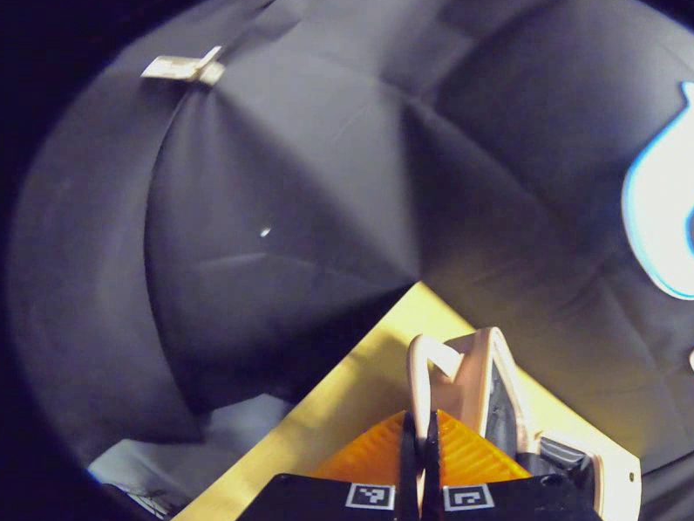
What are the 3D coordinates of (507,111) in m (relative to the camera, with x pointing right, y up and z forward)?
(0.149, 0.183, 0.215)

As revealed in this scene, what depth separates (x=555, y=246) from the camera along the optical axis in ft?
0.826

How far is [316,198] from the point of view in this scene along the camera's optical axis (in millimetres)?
342

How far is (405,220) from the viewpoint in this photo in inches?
14.54

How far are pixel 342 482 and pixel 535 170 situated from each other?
1.049 ft

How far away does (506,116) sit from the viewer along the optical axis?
0.718 ft

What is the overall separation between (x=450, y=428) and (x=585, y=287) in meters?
0.285

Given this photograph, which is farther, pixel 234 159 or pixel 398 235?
pixel 398 235

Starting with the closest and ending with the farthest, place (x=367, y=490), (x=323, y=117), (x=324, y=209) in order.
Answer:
(x=367, y=490) < (x=323, y=117) < (x=324, y=209)

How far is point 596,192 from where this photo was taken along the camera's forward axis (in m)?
0.190

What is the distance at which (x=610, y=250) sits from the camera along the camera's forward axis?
0.664ft

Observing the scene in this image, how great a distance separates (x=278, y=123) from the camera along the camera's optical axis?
0.882ft

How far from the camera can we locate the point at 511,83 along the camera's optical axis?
0.194 meters

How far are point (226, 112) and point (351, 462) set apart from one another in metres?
0.329

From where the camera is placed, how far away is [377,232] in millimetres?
385

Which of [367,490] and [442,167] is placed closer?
[367,490]

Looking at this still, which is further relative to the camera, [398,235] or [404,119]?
[398,235]

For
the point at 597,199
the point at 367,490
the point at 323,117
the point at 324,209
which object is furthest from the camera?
the point at 324,209

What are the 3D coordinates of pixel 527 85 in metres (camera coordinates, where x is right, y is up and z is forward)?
(0.158, 0.210, 0.184)

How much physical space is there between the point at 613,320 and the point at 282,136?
0.482 metres

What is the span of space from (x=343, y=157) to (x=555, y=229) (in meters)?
0.264

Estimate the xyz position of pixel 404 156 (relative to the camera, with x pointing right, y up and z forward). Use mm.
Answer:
(61, 143, 311)

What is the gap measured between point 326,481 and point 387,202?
34.2 centimetres
